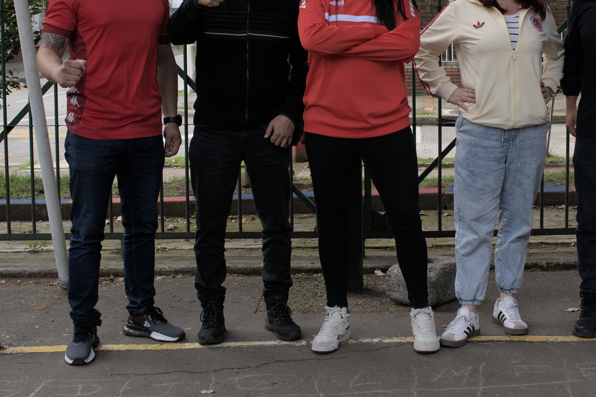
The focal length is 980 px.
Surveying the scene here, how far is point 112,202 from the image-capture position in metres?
8.30

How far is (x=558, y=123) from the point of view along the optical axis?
1465 centimetres

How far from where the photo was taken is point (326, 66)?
4446mm

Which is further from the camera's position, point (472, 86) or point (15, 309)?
point (15, 309)

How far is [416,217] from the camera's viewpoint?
4.56 m

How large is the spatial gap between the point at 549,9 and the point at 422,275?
1440mm

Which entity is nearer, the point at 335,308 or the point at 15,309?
the point at 335,308

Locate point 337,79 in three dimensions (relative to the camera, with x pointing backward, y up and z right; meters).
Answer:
(-4.41, 0.53, 0.18)

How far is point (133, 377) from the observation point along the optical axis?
442cm

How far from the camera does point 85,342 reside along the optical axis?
4.63 meters

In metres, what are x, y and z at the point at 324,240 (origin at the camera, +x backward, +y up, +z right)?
(-4.59, -0.19, 0.13)

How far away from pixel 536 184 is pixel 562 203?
3.56 meters

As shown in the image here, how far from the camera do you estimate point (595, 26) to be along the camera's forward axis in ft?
14.7

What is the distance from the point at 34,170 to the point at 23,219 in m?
1.45

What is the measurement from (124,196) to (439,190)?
2274mm

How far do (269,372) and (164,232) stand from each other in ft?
7.48

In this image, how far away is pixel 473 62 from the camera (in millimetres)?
4544

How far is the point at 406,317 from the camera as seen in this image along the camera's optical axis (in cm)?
515

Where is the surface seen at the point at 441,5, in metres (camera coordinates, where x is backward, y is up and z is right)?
(-6.77, 1.36, 1.01)

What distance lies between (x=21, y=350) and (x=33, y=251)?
206 cm
